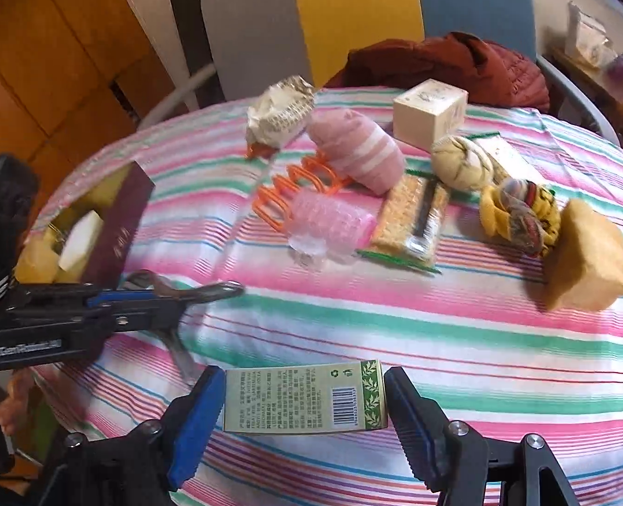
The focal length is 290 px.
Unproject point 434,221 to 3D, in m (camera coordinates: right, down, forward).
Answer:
(0.110, -0.031, 0.238)

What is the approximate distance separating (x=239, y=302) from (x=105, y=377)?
16.8cm

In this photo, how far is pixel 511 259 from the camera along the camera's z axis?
8.38 inches

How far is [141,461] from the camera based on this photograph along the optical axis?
49 millimetres

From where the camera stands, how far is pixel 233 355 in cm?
22.2

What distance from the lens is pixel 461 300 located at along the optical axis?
8.03 inches

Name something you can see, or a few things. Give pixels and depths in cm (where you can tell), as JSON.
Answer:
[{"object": "small green carton", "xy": [305, 398], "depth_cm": 10.1}, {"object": "striped worktop", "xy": [444, 340]}, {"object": "open maroon box", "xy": [120, 234]}]

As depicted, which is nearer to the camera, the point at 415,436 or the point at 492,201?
the point at 415,436

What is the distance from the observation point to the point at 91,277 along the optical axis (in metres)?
0.255

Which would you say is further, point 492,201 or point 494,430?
point 492,201

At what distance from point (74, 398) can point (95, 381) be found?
1.56 inches

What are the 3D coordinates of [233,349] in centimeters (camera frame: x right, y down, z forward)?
(-6.7, 8.1, 22.6)

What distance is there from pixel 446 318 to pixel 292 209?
16.5cm

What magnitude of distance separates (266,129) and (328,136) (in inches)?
5.24

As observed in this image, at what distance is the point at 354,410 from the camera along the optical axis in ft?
0.313

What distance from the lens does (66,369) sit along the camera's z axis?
215 mm

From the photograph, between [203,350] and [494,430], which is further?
[203,350]

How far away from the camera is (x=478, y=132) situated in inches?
13.33
